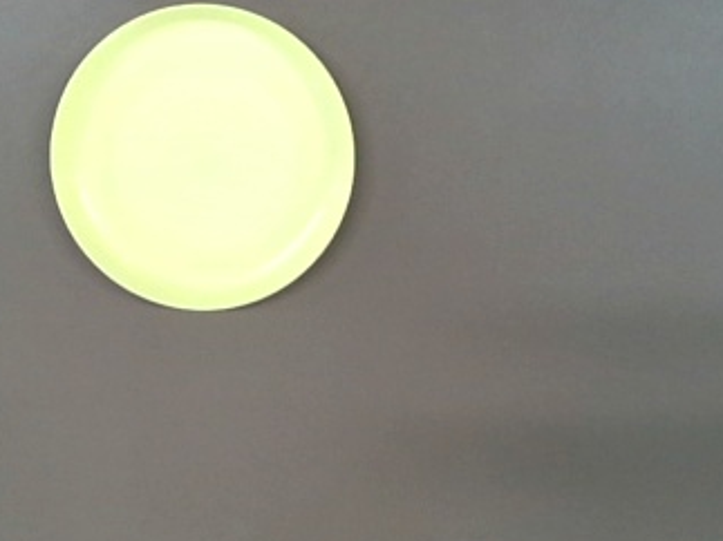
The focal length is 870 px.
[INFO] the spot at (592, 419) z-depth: 59.0 cm.
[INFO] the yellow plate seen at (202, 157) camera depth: 53.2 cm.
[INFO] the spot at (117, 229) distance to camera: 53.5 cm.
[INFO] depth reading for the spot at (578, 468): 59.6 cm.
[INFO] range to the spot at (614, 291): 57.5 cm.
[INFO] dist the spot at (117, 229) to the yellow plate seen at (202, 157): 7.1 cm.
